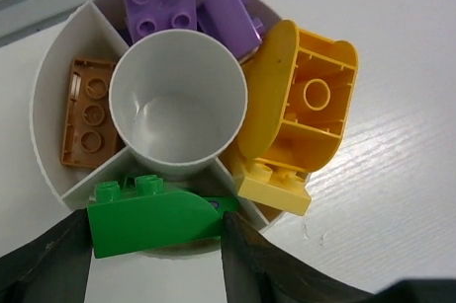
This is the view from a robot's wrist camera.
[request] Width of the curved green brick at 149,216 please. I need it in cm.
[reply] 2.5 cm
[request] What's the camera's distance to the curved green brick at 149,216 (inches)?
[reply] 5.3 in
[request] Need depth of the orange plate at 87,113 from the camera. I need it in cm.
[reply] 22.0 cm
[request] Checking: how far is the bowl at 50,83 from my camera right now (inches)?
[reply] 8.0 in
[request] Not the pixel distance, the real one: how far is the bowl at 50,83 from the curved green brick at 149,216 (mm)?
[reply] 109 mm
